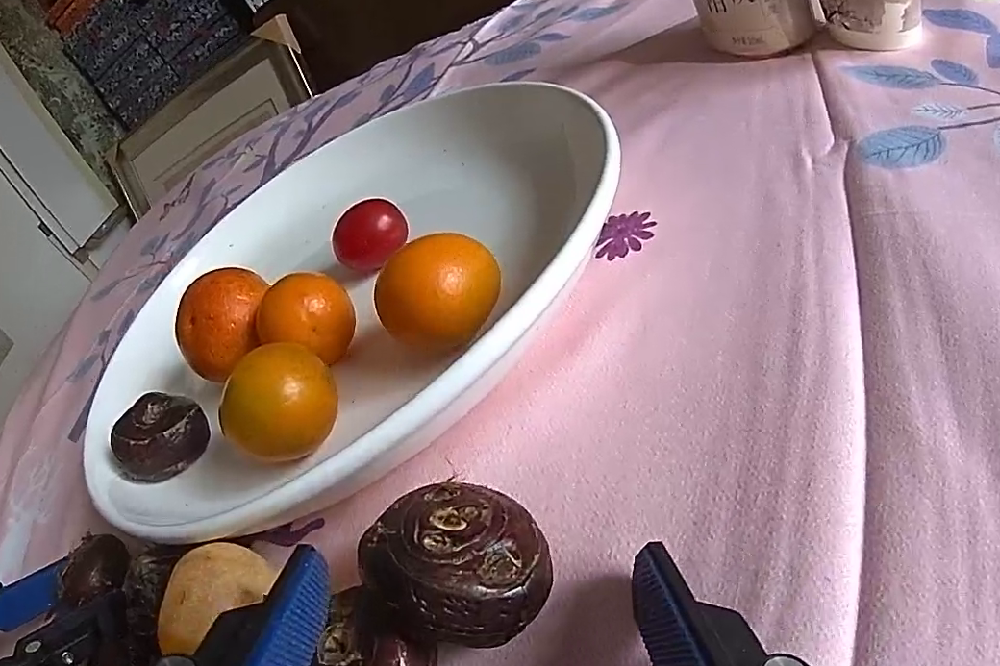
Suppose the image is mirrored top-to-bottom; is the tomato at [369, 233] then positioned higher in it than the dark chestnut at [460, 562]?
no
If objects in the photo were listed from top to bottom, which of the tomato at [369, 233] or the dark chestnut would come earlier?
the tomato
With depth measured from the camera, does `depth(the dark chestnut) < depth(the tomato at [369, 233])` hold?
yes
